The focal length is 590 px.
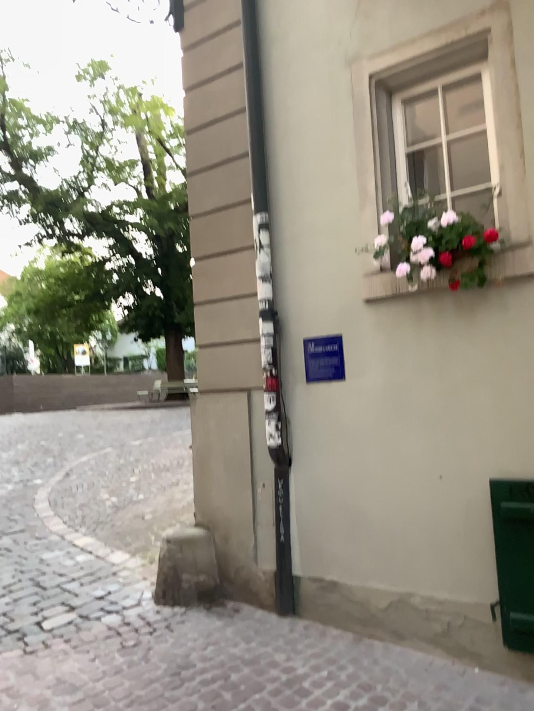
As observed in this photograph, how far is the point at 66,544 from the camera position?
487cm

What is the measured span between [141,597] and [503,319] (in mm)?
2860

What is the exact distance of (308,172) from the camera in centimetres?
374

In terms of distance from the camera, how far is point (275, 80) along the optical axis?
3.89 meters

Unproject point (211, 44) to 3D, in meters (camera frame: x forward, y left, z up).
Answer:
(4.15, 0.40, 2.16)

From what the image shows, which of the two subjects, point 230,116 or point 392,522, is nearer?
point 392,522

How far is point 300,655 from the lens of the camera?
3156 mm

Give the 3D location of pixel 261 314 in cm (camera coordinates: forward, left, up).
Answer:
(382, 4, 26)

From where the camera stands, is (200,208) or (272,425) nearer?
(272,425)

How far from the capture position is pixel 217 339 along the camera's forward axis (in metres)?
4.11

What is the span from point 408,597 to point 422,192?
2332 millimetres

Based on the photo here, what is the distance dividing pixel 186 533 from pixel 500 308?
2.55m

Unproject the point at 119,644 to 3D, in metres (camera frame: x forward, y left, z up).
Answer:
(3.32, 0.83, -1.63)

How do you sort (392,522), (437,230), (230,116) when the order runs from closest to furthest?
1. (437,230)
2. (392,522)
3. (230,116)

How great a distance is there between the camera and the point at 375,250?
346 cm

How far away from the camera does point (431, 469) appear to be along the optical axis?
10.6 ft

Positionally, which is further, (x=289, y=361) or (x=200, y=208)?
(x=200, y=208)

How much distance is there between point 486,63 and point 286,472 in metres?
2.57

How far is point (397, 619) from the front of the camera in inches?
130

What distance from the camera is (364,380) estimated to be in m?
3.48

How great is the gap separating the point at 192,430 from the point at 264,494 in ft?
2.35

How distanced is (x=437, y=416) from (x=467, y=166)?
4.64 feet

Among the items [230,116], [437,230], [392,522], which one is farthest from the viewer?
[230,116]
